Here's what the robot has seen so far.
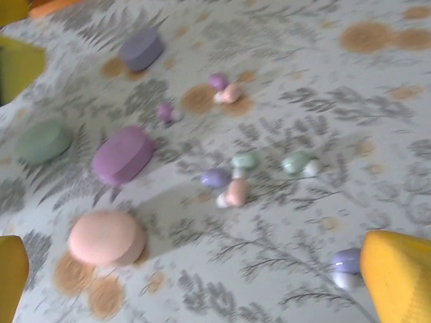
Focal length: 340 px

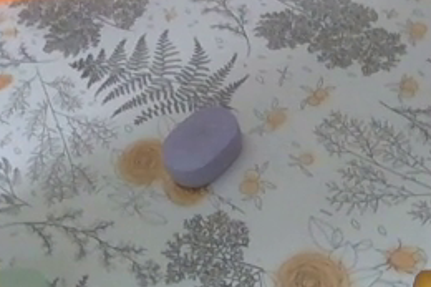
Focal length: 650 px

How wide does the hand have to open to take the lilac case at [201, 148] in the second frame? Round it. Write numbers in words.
six centimetres
